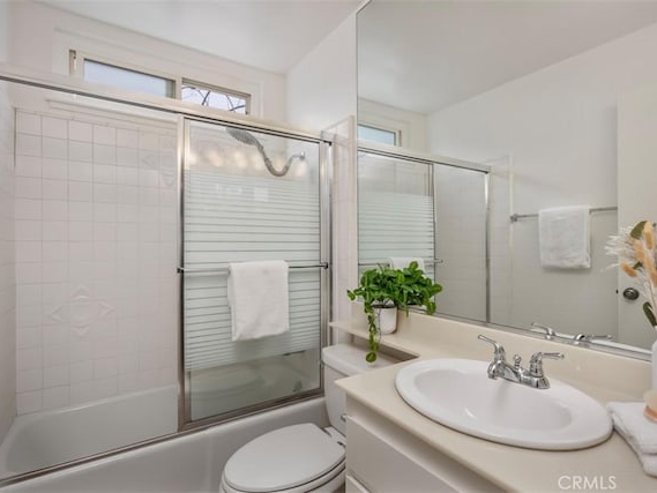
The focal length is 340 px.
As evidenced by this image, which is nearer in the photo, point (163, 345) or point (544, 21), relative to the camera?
point (544, 21)

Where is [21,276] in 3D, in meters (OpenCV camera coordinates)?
(-1.58, 0.15, 1.82)

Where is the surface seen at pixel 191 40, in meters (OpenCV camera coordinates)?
(-0.85, -1.27, 2.15)

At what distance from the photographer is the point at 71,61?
197 cm

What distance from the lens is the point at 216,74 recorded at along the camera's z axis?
2.35m

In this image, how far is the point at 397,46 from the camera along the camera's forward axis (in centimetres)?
163

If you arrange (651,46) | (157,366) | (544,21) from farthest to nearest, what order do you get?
(157,366)
(544,21)
(651,46)

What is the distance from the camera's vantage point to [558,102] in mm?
1042

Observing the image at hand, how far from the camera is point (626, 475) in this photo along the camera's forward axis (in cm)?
55

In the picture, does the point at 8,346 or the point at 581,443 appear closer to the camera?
the point at 581,443

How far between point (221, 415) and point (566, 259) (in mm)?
1626

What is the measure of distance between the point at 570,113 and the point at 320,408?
1.72 meters

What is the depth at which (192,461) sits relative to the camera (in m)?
1.55

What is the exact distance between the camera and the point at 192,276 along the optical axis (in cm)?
161

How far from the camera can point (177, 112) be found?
1584 millimetres

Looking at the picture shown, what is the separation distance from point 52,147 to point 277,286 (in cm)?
142

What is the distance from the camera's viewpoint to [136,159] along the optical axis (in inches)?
83.0

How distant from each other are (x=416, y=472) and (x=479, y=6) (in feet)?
5.18

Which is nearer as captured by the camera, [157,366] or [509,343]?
[509,343]

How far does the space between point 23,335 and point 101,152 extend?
1.05 metres

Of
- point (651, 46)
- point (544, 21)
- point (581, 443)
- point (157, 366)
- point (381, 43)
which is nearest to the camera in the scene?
point (581, 443)

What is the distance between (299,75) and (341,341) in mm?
1789

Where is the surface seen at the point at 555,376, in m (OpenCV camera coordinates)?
(0.65, 0.37, 0.95)
